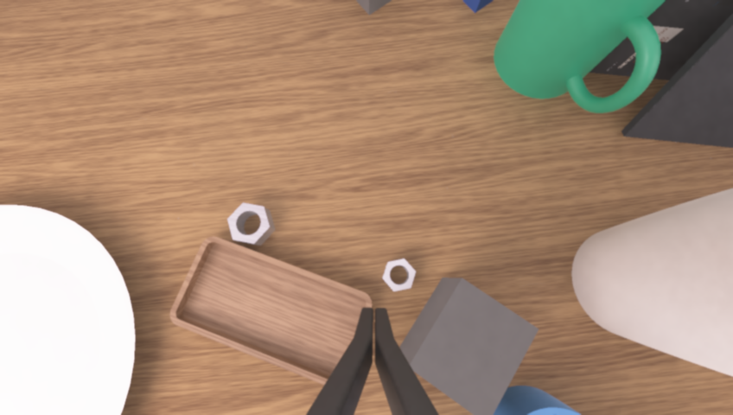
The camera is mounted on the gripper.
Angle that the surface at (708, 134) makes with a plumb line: 21 deg
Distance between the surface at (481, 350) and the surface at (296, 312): 116 mm
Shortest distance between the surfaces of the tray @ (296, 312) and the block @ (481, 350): 26 mm
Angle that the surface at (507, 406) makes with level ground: 89 deg
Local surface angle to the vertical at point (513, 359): 90 deg
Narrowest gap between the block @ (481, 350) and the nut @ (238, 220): 115 mm
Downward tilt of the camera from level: 78 deg
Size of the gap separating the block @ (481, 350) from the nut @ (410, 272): 15 mm
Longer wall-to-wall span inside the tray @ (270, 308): 114 mm
